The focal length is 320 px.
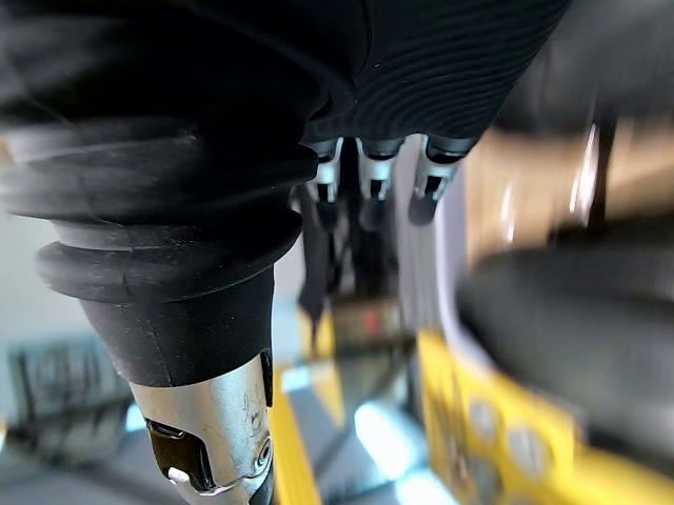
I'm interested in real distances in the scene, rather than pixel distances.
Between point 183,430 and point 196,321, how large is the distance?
3.0cm

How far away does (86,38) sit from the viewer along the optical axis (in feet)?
0.11

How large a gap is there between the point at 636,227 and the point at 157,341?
236 mm

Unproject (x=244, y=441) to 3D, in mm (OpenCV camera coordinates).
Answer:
(-22, 46, 82)

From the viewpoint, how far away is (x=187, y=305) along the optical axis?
6.1cm

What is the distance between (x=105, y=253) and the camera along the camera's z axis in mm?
54

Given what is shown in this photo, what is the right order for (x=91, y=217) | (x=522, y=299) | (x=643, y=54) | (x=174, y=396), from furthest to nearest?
(x=522, y=299) → (x=643, y=54) → (x=174, y=396) → (x=91, y=217)

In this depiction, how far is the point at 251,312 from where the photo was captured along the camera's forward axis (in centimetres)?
7.0

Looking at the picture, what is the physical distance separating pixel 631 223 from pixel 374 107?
0.619 ft

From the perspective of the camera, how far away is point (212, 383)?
0.236 ft

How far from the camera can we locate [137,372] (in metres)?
0.07

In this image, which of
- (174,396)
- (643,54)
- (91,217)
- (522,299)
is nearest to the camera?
(91,217)

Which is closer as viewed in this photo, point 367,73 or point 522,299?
point 367,73

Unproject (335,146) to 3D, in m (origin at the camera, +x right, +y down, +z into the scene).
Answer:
(0.003, -0.044, 0.116)

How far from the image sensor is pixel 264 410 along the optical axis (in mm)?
88

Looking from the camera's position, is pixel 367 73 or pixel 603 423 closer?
pixel 367 73

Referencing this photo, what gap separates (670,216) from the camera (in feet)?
0.53

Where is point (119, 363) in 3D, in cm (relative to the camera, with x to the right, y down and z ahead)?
(-4.5, 2.1, 6.8)

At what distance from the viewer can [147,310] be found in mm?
60

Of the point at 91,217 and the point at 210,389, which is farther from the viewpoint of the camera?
the point at 210,389

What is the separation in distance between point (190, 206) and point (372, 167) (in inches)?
4.70

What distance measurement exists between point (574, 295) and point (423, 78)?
19.7 cm

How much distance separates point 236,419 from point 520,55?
10.5cm
